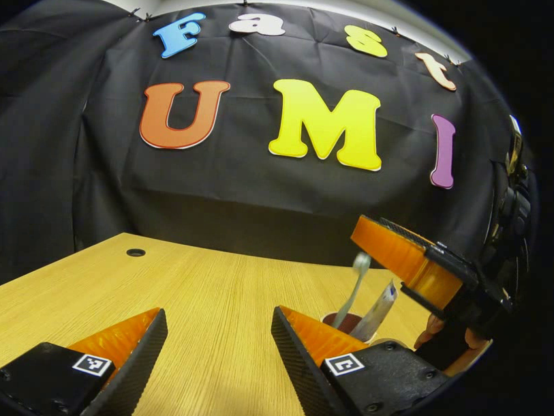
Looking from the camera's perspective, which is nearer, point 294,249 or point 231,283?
point 231,283

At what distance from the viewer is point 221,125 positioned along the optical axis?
0.576 metres

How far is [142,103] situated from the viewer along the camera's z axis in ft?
1.787

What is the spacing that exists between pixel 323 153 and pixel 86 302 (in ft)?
2.194

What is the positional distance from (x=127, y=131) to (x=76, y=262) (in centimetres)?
48.5

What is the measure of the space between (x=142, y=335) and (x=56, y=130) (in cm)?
73.1

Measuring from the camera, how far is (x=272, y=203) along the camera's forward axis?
608 mm

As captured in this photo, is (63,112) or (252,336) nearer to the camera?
(252,336)

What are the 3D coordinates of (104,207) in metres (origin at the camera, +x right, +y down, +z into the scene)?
(-0.554, -0.013, 0.548)

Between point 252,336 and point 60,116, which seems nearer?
point 252,336

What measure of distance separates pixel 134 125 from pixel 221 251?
1.770 feet

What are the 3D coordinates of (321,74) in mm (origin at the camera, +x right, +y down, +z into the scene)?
(176, -484, 576)

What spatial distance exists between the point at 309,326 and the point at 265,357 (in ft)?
0.527

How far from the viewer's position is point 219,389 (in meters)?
0.141

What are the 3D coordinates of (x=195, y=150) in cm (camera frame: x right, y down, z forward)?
(-22.2, -19.2, 57.2)

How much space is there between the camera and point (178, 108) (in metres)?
0.561

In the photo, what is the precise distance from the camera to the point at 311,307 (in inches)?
14.90

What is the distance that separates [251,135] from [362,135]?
0.338m

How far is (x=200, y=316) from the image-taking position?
0.896 feet

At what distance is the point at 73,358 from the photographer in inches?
1.46

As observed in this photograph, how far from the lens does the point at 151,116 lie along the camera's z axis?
551 millimetres
